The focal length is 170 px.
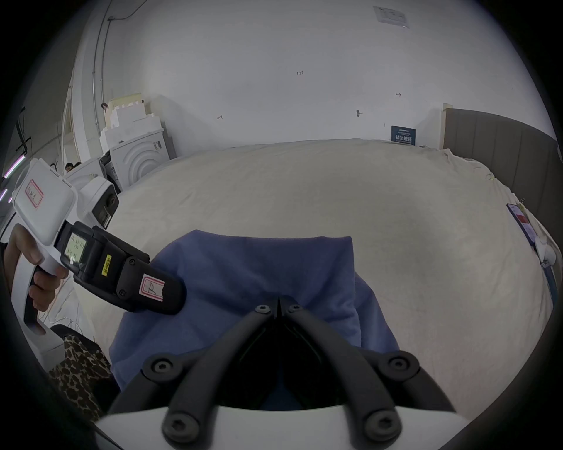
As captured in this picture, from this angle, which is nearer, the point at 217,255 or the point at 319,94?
the point at 217,255

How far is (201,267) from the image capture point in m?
0.142

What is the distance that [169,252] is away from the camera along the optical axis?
149mm

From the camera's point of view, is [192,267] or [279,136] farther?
[279,136]

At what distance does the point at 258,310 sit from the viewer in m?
0.084

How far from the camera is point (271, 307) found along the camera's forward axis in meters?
0.090

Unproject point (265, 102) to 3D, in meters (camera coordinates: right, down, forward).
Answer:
(-0.107, -0.820, 0.914)

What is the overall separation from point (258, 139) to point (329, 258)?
3.829 feet

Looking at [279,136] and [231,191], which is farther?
[279,136]

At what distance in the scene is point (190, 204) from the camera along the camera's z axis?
336mm

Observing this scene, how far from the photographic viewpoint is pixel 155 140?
104.7cm

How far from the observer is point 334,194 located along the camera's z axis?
0.288 meters

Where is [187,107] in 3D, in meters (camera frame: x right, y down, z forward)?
(-0.798, -1.003, 1.031)

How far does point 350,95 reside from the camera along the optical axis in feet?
2.462

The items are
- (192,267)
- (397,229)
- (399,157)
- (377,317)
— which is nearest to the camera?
(377,317)

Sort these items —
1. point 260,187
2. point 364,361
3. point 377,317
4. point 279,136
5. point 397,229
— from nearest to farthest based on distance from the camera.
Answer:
point 364,361 → point 377,317 → point 397,229 → point 260,187 → point 279,136

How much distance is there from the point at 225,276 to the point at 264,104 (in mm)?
1164

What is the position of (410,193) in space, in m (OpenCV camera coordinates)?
(0.256, -0.063, 0.263)

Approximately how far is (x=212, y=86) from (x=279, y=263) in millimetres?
1423

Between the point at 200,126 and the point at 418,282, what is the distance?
1564 mm

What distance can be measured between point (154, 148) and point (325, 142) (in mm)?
1367

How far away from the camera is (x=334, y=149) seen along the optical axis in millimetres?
593
